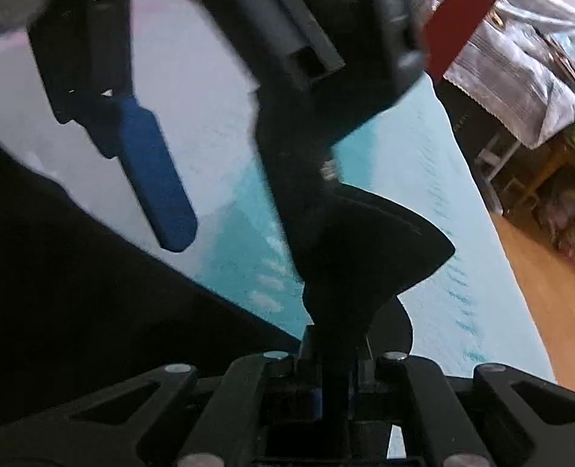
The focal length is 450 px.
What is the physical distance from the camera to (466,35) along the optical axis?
38.05 inches

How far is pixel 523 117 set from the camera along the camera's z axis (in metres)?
1.307

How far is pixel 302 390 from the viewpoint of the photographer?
0.093 meters

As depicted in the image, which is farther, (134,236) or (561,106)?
(561,106)

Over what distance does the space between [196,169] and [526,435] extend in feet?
0.953

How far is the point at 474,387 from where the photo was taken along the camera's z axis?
0.082 metres

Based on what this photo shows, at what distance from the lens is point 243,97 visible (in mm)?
449

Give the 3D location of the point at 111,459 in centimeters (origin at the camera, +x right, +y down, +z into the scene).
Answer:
(-2.7, 3.3, 5.7)

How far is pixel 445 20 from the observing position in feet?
3.141

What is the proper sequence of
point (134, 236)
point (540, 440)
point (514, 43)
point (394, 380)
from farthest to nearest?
point (514, 43), point (134, 236), point (394, 380), point (540, 440)

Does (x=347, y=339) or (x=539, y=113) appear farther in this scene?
(x=539, y=113)

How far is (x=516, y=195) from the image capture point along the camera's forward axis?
1567 mm

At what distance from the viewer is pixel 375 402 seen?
90mm

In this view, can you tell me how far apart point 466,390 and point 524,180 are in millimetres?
1733

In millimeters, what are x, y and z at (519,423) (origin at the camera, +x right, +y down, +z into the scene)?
(37, 31, 61)

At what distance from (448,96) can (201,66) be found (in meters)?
1.163

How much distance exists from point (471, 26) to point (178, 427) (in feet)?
3.711

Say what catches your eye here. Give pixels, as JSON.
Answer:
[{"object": "blanket", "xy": [416, 168]}, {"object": "pants", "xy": [362, 265]}]
